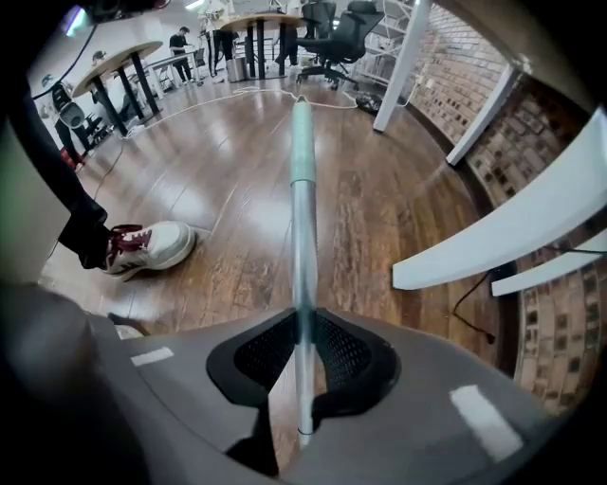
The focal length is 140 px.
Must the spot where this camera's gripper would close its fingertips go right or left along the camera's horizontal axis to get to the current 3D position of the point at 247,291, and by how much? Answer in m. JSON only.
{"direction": "left", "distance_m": 0.103}

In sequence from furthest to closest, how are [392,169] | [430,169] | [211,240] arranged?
[430,169], [392,169], [211,240]

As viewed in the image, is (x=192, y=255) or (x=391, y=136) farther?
(x=391, y=136)

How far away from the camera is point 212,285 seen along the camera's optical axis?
24.9cm

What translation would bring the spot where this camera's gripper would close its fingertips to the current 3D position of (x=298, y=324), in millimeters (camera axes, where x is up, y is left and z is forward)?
(-17, -1, 1)

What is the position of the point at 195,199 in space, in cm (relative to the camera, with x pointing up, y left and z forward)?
(10.9, 29.6, 32.6)

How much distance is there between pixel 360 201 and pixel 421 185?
312 mm

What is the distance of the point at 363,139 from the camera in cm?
51.3

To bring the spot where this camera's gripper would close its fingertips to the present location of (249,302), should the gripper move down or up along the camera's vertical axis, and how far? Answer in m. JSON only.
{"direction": "down", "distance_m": 0.066}

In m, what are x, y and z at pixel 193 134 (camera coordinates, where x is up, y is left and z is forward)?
(0.487, 0.516, 0.466)

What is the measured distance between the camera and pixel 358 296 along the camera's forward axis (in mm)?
261

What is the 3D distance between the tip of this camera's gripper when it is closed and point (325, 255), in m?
0.192

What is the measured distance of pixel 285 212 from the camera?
32.8cm

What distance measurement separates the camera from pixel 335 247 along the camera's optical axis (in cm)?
30.0

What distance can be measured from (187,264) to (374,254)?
41.4 cm

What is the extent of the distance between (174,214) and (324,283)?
0.420 meters

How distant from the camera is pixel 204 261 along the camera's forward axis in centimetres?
26.6

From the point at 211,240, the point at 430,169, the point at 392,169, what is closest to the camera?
the point at 211,240

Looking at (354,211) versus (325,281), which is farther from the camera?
(354,211)

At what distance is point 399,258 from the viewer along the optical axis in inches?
11.84

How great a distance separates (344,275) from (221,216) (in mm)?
309

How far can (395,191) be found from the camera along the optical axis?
392 millimetres

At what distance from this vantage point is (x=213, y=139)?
44.4 cm

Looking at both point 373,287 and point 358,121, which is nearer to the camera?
point 373,287

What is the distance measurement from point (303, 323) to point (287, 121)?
0.732 m

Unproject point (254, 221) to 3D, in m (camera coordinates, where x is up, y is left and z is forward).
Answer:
(0.042, 0.115, 0.313)

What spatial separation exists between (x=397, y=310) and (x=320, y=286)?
17.6cm
